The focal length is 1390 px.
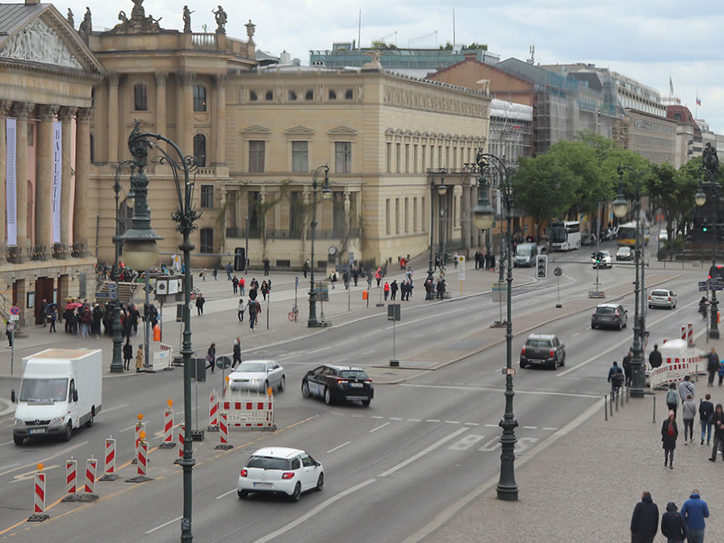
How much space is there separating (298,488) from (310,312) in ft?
125

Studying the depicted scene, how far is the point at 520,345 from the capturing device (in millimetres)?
61329

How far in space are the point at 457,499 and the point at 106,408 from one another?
16.3 metres

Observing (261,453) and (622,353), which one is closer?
(261,453)

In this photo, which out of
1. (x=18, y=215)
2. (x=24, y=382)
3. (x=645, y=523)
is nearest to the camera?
(x=645, y=523)

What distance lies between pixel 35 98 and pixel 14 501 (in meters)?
41.3

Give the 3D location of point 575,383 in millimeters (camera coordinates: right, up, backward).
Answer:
(7713, -4057, -50777)

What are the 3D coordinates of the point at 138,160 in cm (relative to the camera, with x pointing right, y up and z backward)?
(-356, 177, -2196)

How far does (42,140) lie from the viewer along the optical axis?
70.2 m

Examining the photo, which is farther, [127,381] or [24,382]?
[127,381]

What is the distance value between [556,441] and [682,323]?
34.4 metres

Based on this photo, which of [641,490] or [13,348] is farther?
[13,348]

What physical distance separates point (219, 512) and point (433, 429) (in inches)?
485

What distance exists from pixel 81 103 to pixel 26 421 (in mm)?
38436

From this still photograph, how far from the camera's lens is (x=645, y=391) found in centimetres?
4796

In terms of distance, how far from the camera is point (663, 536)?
28120 millimetres

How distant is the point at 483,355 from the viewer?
5850 centimetres

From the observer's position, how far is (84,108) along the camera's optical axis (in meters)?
73.6

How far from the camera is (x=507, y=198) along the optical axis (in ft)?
134

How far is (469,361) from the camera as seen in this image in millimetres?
56635

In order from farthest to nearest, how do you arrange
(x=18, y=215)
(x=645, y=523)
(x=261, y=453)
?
(x=18, y=215), (x=261, y=453), (x=645, y=523)

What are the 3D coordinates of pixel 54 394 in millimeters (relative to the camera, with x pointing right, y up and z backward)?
(-8467, -3379, -38160)

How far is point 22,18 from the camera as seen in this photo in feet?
218
